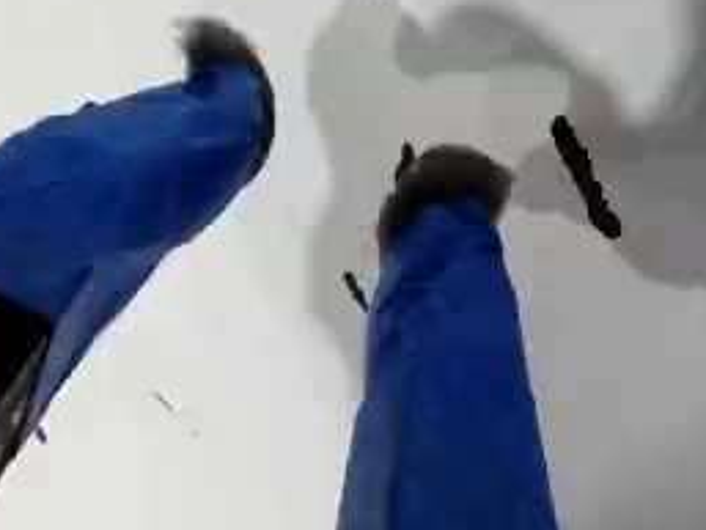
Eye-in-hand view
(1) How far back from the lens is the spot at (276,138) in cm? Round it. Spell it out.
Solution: Twenty-one centimetres
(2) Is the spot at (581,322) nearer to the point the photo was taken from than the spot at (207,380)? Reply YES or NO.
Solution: YES
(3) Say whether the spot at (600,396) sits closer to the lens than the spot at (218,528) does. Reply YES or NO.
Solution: YES
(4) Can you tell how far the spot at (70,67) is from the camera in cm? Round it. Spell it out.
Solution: Twenty-three centimetres
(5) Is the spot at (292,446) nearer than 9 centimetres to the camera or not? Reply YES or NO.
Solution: NO
